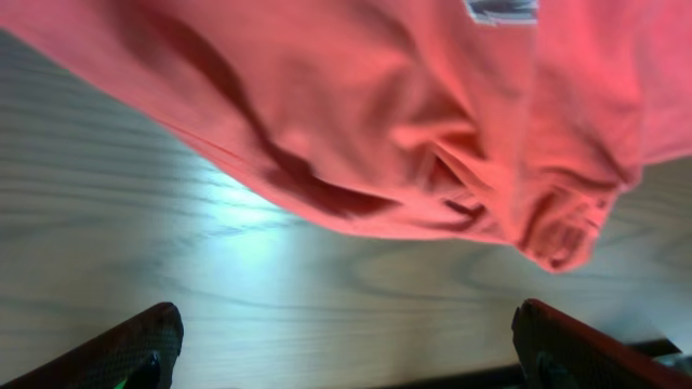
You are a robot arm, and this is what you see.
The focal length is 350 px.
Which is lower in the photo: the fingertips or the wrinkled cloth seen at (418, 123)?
The fingertips

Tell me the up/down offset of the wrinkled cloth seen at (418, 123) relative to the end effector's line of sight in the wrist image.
2.6 cm up

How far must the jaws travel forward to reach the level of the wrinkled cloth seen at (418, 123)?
Around 10.5 cm

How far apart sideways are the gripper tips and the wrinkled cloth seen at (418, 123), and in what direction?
3.6 cm to the right

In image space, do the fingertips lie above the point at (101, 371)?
Yes

